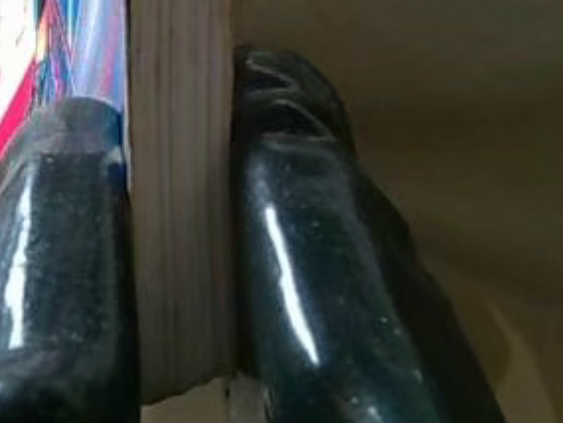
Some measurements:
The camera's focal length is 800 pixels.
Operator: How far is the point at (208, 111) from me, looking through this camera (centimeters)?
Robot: About 7 centimeters.
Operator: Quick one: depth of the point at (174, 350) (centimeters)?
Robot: About 7 centimeters.
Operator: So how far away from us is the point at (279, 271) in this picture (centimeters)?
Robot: About 6 centimeters.
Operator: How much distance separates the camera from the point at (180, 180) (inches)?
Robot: About 3 inches.
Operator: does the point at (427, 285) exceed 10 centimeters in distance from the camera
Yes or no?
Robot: No.
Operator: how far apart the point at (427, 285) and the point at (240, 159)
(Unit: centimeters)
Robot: About 2 centimeters.
